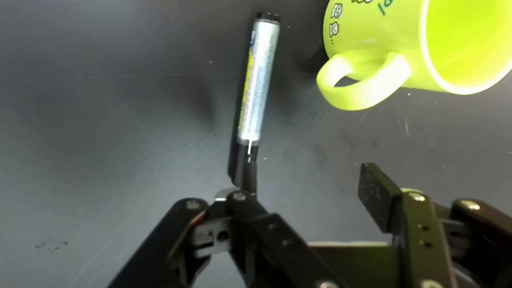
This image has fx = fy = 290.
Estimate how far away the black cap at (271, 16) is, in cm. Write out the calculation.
True span ~ 1.7 cm
Opposite edges: (257, 14), (280, 18)
Span in the image = sqrt((280 - 257)**2 + (18 - 14)**2) = 23 px
Distance from the camera = focal length * true span / span in the image = 290 * 1.7 / 23 = 21.4 cm
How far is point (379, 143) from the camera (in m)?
0.28
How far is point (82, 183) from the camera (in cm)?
20.4
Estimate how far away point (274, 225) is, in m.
0.10
